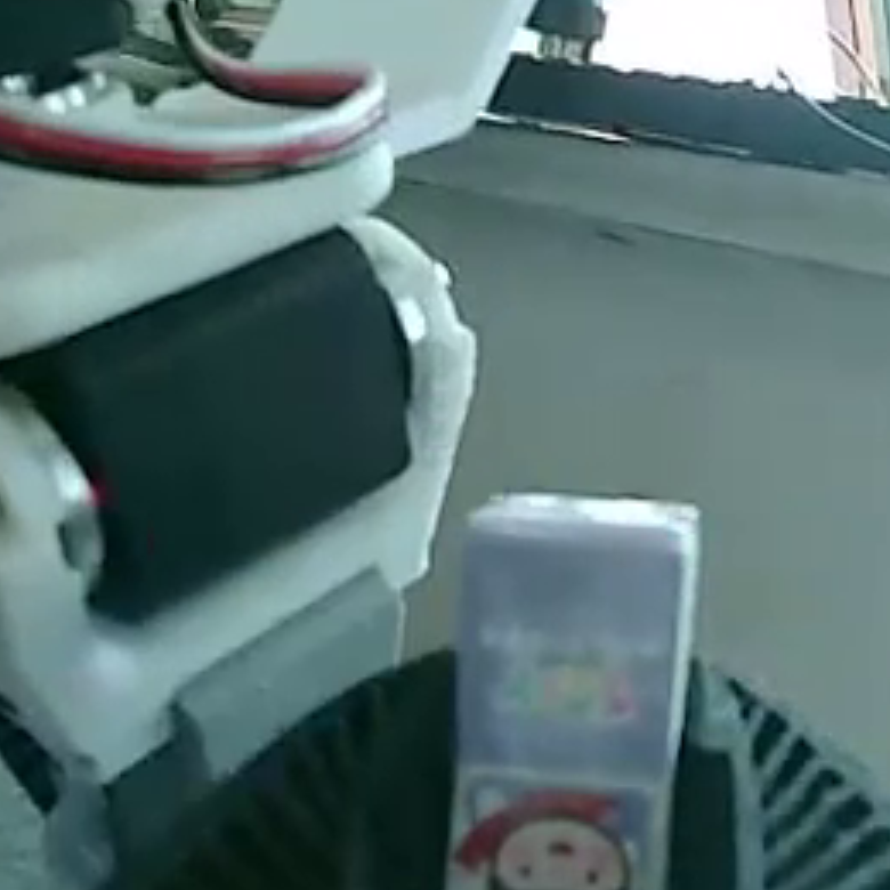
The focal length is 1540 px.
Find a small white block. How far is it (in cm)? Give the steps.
Position in the image: (573, 717)
Edge pixels: (451, 856), (666, 871)
Span in pixels = √((666 - 451)² + (871 - 856)²) = 216 px
Actual span ≈ 1.6 cm
Distance from the camera = focal length × actual span / span in pixels = 1540 × 1.6 / 216 = 11.4 cm
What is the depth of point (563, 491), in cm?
64.1
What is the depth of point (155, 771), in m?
0.149
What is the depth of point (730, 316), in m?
0.583
